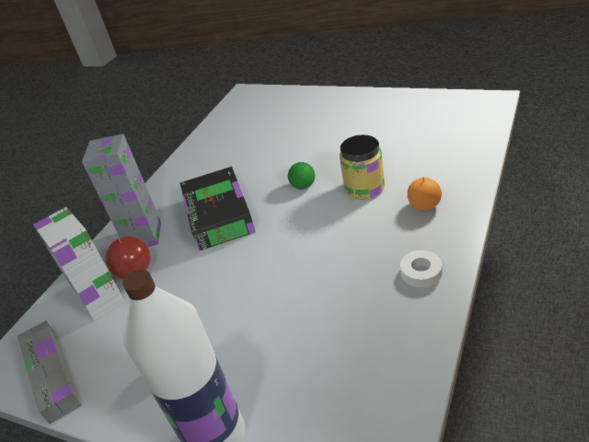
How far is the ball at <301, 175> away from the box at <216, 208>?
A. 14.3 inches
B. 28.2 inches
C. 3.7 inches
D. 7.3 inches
D
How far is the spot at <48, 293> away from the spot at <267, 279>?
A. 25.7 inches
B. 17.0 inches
B
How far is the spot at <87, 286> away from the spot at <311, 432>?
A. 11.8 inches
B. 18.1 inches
B
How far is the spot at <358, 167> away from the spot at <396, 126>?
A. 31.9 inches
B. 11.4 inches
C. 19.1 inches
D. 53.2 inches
B
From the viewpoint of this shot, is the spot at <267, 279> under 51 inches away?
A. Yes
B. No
A
